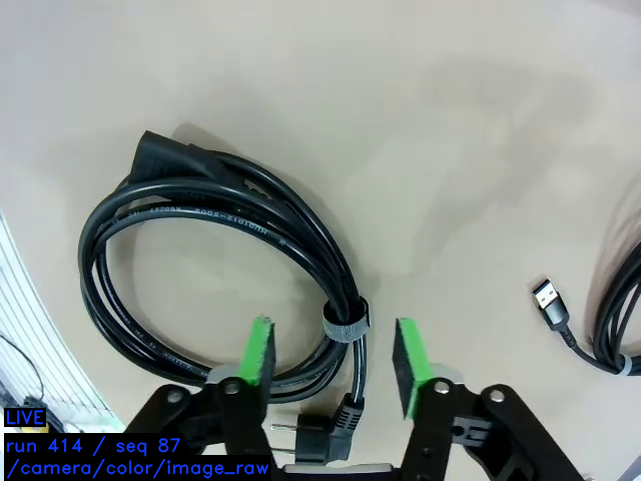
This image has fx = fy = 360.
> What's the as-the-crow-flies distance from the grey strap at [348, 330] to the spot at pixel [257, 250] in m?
0.055 meters.
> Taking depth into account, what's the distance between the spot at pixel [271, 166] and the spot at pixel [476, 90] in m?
0.090 meters.
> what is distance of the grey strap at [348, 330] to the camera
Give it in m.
0.159 meters.
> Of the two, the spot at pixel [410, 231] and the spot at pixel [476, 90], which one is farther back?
The spot at pixel [410, 231].
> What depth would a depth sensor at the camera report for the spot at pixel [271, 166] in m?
0.148 meters.
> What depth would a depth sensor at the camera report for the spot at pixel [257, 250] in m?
0.167 meters.
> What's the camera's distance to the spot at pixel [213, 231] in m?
0.164 meters.
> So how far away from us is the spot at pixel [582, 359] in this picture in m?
0.184 meters.
